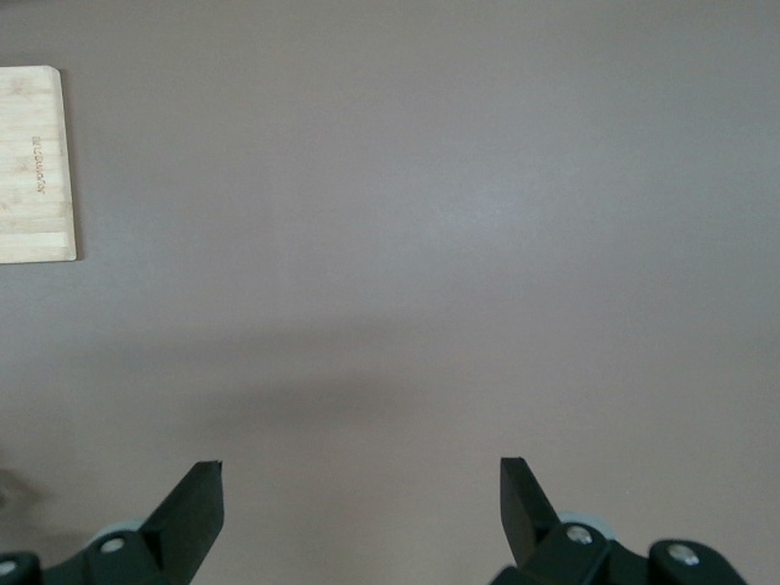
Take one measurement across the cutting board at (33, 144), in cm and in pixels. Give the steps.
Real size ~ 23.7 cm
Opposite edges: (31, 67), (38, 261)
Size in pixels = sqrt((38 - 31)**2 + (261 - 67)**2) = 194 px
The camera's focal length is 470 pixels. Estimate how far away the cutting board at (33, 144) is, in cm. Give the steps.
Distance = focal length * real size / size in pixels = 470 * 23.7 / 194 = 57.4 cm
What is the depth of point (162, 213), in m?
0.59
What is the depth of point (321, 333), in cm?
60.2
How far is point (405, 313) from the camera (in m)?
0.60
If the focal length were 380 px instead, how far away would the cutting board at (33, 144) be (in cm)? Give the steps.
Distance = focal length * real size / size in pixels = 380 * 23.7 / 194 = 46.4 cm
